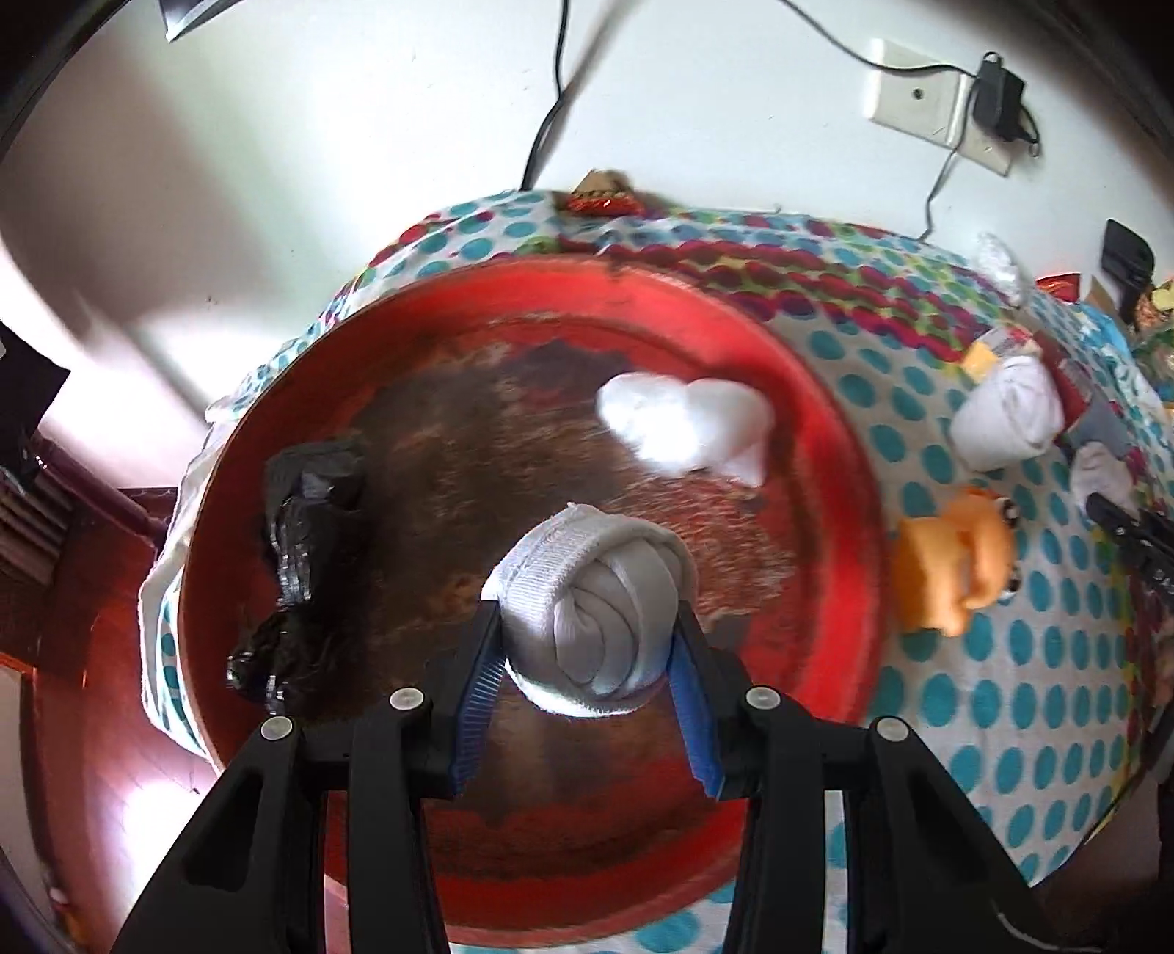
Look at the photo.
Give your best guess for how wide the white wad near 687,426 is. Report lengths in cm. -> Just about 3.9 centimetres.
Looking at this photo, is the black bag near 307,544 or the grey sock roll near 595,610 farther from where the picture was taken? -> Probably the black bag.
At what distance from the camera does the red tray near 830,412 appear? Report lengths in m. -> 0.167 metres from the camera.
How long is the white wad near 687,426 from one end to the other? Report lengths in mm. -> 75 millimetres or so.
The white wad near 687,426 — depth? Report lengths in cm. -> Close to 17.2 centimetres.
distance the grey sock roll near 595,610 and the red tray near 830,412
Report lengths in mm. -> Looks like 136 millimetres.
